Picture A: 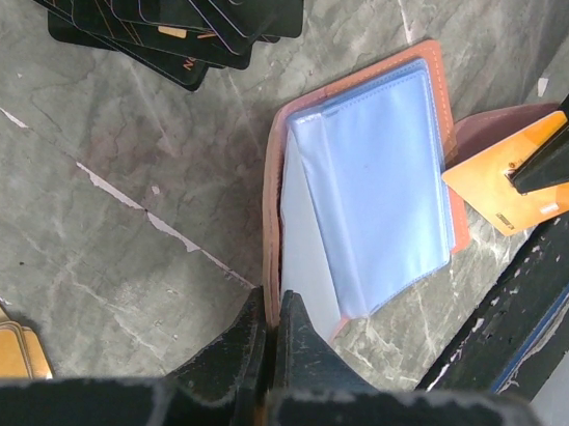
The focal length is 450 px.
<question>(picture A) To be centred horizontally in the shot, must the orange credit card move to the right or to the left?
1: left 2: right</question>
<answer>1</answer>
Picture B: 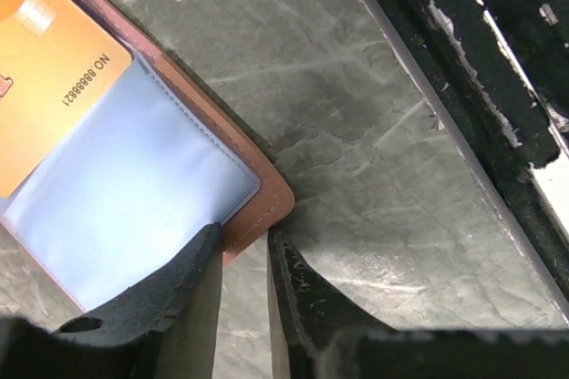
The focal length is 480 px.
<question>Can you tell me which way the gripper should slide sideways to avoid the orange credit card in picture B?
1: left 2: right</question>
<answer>2</answer>
